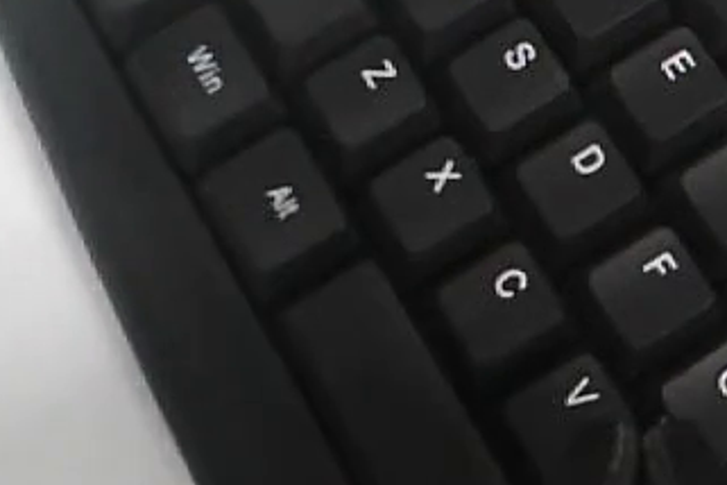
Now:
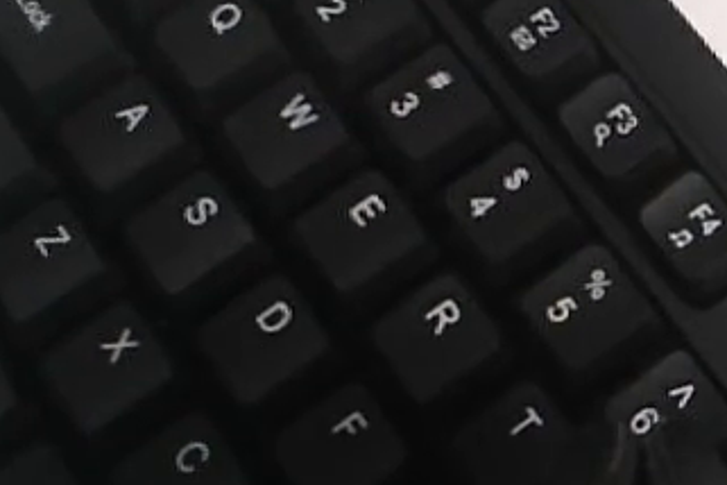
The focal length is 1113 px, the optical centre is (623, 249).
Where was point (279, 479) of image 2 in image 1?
[592, 310]
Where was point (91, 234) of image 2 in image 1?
[416, 70]
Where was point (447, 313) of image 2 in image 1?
out of view
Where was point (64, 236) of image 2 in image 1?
[390, 70]
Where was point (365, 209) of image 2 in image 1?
[676, 64]
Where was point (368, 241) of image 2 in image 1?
[678, 95]
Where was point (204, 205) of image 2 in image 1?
[524, 50]
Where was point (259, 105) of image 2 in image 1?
out of view
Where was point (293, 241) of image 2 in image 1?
[604, 90]
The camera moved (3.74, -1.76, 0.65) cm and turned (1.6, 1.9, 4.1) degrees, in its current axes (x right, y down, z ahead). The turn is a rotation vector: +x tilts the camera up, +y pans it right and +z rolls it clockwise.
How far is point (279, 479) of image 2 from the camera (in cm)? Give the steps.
Match in image 1: (592, 310)
Lens distortion: small
Corrected for the turn = (592, 310) rotated by (-1.6, -1.9, -4.1) degrees = (561, 345)
Parallax in x = 561 - 279 = 282 px
Pixels from centre = 561 - 623 = -62 px
Depth = (focal length * move right - pixels from centre * move ahead) / parallax = (1113 * 3.74 - (-62) * 0.65) / 282 = (4162.62 - (-40.3)) / 282 = 4202.92 / 282 = 14.9 cm
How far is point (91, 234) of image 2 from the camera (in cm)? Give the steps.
Match in image 1: (416, 70)
Lens distortion: small
Corrected for the turn = (416, 70) rotated by (-1.6, -1.9, -4.1) degrees = (367, 117)
Parallax in x = 367 - 91 = 276 px
Pixels from centre = 367 - 623 = -256 px
Depth = (focal length * move right - pixels from centre * move ahead) / parallax = (1113 * 3.74 - (-256) * 0.65) / 276 = (4162.62 - (-166.4)) / 276 = 4329.02 / 276 = 15.7 cm
